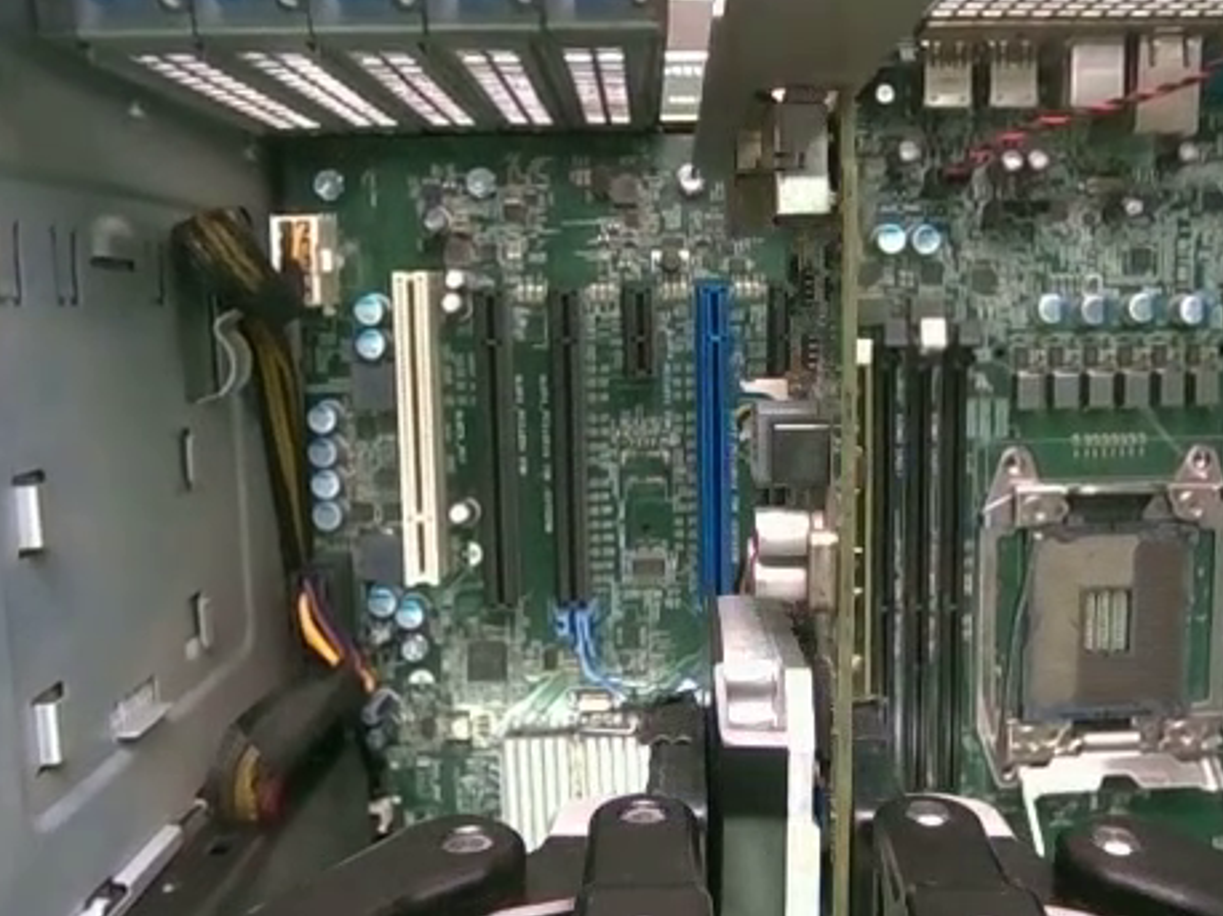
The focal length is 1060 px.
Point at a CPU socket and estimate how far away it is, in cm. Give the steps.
Location: (1104, 583)
Opposite edges: (1106, 482), (1106, 751)
Size in pixels = 751 - 482 = 269 px
True size: about 8.0 cm
Depth = focal length * true size / size in pixels = 1060 * 8.0 / 269 = 31.5 cm
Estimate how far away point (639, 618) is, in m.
0.304
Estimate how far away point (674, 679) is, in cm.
30.7
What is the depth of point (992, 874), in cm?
9.6
